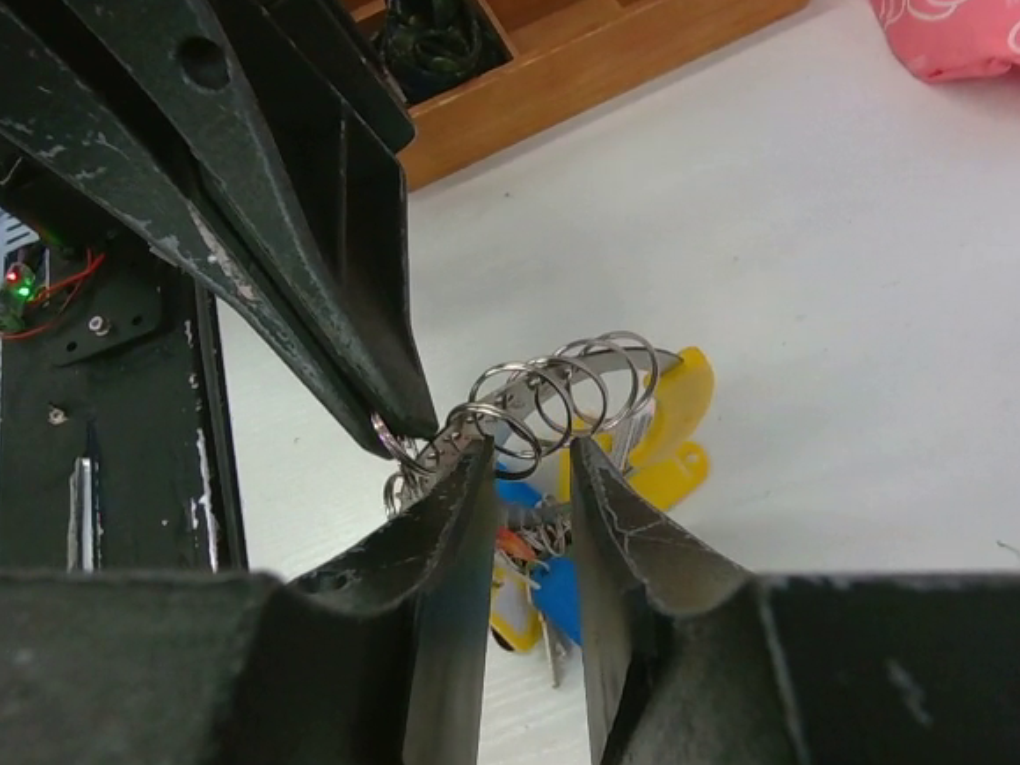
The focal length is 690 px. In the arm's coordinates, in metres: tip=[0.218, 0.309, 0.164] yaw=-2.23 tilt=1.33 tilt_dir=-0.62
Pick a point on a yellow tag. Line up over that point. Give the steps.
Yellow tag: at (516, 621)
Going straight down, the gripper lands at: (595, 569)
Gap right in the image ≈ -0.029 m
Gap up in the image ≈ -0.023 m
Image right, in the arm's axes = (cos(yaw), sin(yaw)) = (cos(-2.23), sin(-2.23)) = (-0.612, -0.790)
Image up, in the arm's axes = (-sin(yaw), cos(yaw)) = (0.790, -0.612)
Move = gap right · image right + gap up · image up = -0.029 · (-0.612, -0.790) + (-0.023) · (0.790, -0.612) = (0.000, 0.037) m
Goal = tip + move = (0.218, 0.309) + (0.000, 0.037) = (0.218, 0.346) m
Length of the move = √(0.000² + 0.037²) = 0.037 m
Lined up before the move (within 0.02 m)? 0.037 ≥ 0.02, so no
